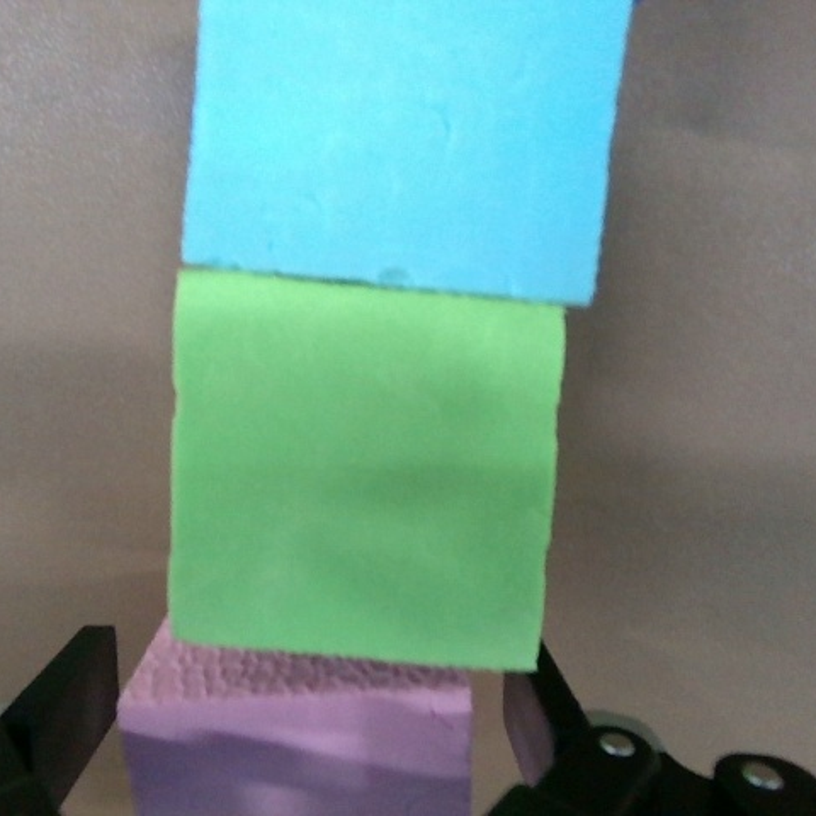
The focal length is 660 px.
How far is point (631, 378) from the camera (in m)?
0.154
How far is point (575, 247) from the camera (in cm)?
9.1
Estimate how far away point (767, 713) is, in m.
0.169
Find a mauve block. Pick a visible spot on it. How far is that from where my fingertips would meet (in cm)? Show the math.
Where the fingertips would meet: at (312, 664), depth ≈ 16.4 cm
Mauve block: at (298, 765), depth ≈ 11.2 cm
Forward = object depth − fingertip depth = 11.2 − 16.4 = -5.2 cm
Right of the fingertips ≈ 0.1 cm
Down from the fingertips ≈ -0.2 cm
Distance = √(forward² + right² + down²) = √((-5.2)² + 0.1² + (-0.2)²) = 5.2 cm
